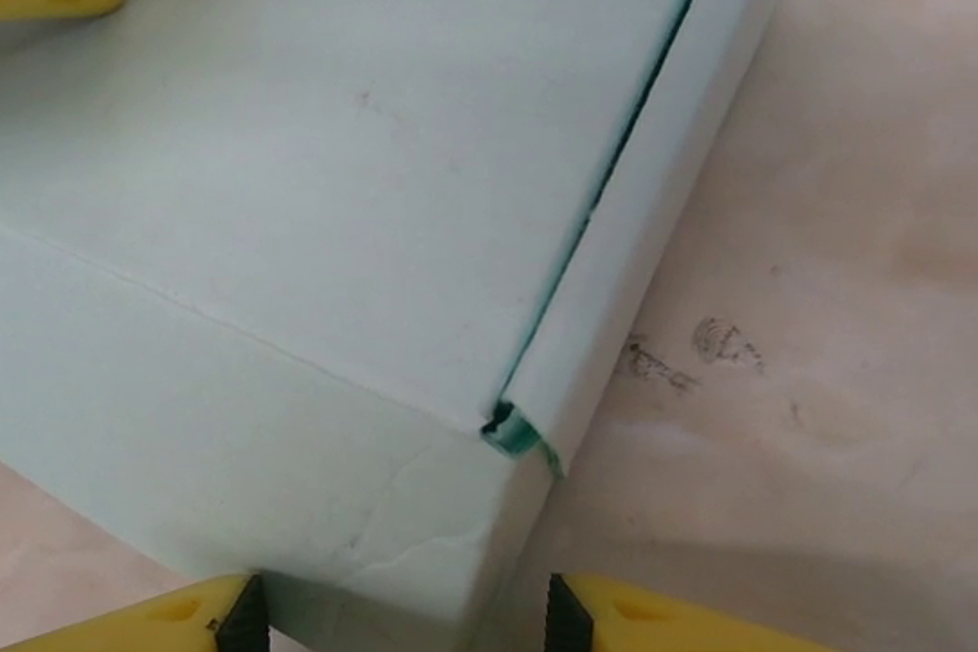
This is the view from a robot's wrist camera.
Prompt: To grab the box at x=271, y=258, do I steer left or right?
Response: left

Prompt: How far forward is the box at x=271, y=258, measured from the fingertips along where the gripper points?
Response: 1.8 centimeters

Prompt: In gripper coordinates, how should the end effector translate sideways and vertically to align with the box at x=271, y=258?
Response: 1.8 centimeters left and 4.3 centimeters up

